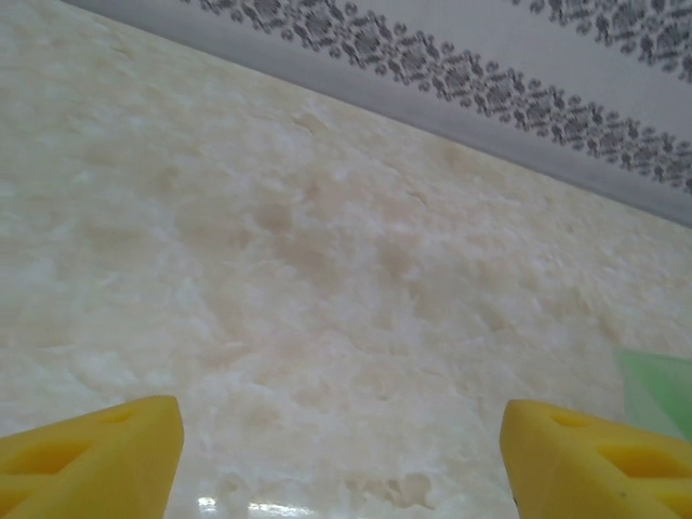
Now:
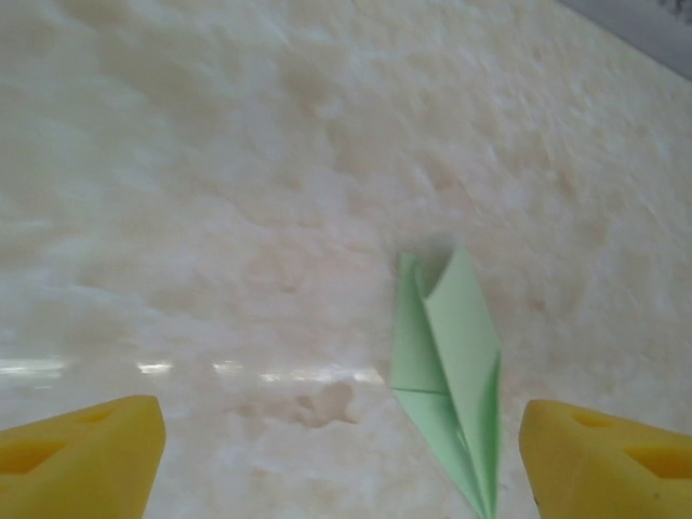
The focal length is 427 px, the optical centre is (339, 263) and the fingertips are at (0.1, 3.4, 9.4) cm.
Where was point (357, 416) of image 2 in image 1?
[434, 504]
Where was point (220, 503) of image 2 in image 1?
out of view
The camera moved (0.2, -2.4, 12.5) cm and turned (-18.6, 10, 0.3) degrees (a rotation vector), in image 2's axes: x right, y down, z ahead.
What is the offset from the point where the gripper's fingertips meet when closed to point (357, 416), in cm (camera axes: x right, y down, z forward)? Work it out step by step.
Same point in image 1: (434, 504)
Lens distortion: small
Without the rotation = (434, 504) rotated by (18.6, -10, -0.3) degrees = (352, 341)
Parallax in y = 341 − 416 = -75 px
Pixels from centre = 341 − 263 = 78 px
Depth = (focal length × move down − pixels from centre × move ahead) / parallax = (427 × (-2.4) − 78 × 12.5) / (-75) = (-1024.8 − 975) / (-75) = -1999.8 / (-75) = 26.7 cm
Right of the camera ≈ 1.2 cm
Down from the camera ≈ 9.7 cm
From the fingertips = (right, down, depth) − fingertips = (1.2, 9.7, 26.7) − (0.1, 3.4, 9.4) = (1.1, 6.3, 17.3) cm
Between the fingers? no
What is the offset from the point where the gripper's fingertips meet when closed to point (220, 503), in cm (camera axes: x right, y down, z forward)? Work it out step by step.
Same point in image 1: out of view, so can't triangulate
Depth by eye ≈ 23.0 cm
Right of the camera ≈ -6.5 cm
Down from the camera ≈ 13.1 cm
From the fingertips = (right, down, depth) − fingertips = (-6.5, 13.1, 23.0) − (0.1, 3.4, 9.4) = (-6.6, 9.7, 13.6) cm
Between the fingers? no
